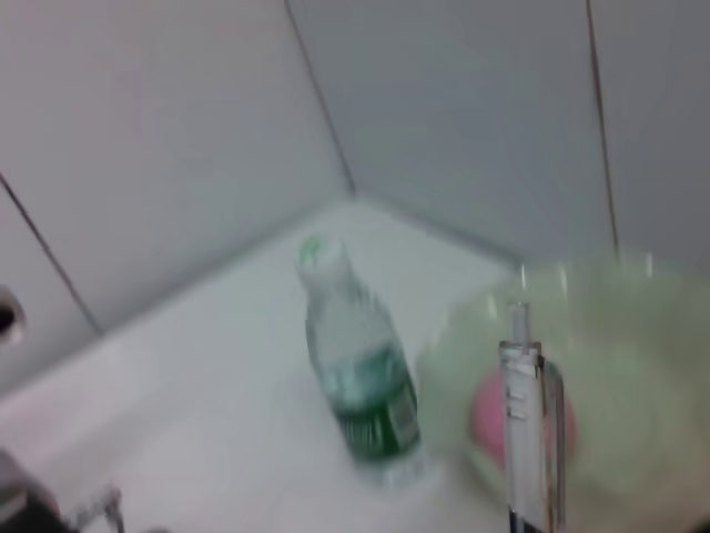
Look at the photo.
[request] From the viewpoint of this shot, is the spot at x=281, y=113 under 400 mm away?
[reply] no
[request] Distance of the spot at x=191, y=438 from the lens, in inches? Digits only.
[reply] 23.8
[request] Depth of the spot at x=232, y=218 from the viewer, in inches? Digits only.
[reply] 33.1
